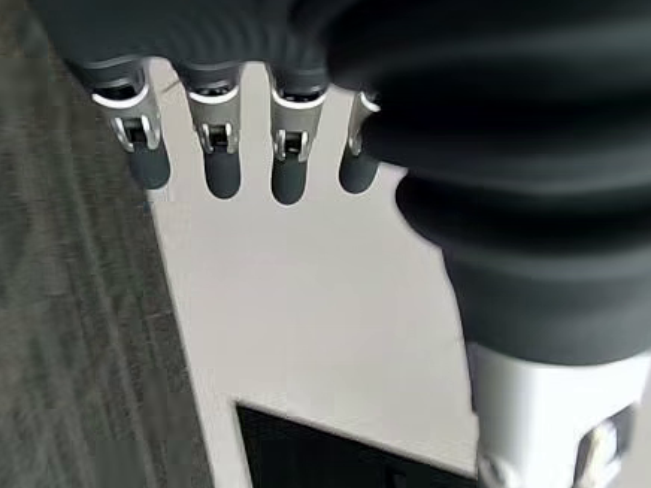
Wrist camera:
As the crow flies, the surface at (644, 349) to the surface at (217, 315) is 22.0 inches.
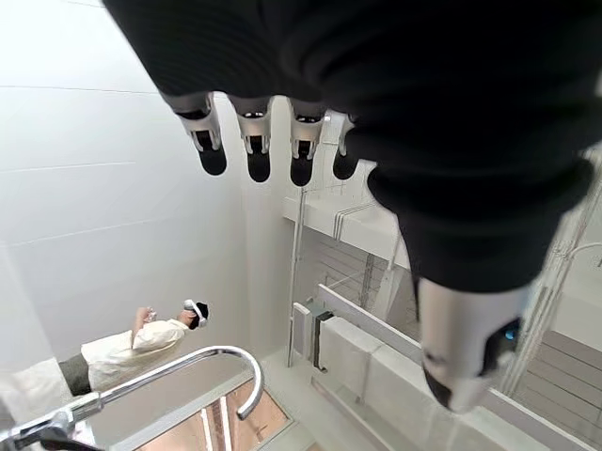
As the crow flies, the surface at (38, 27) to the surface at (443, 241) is 87.7 inches.
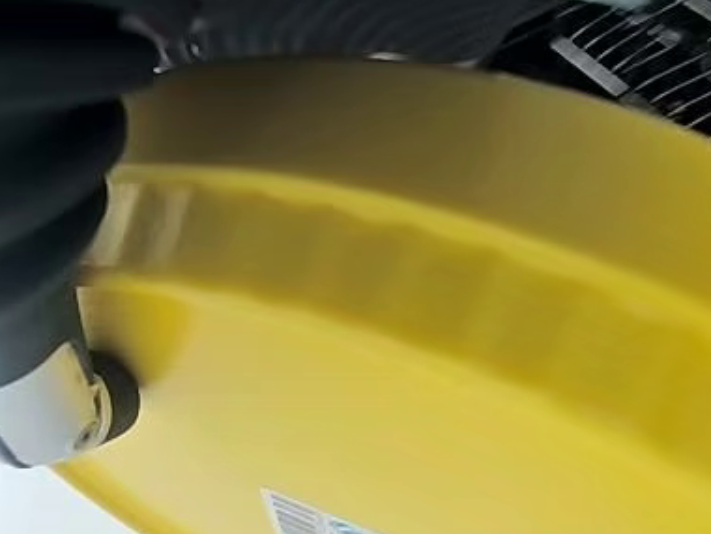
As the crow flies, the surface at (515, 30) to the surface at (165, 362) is 21.9 inches.
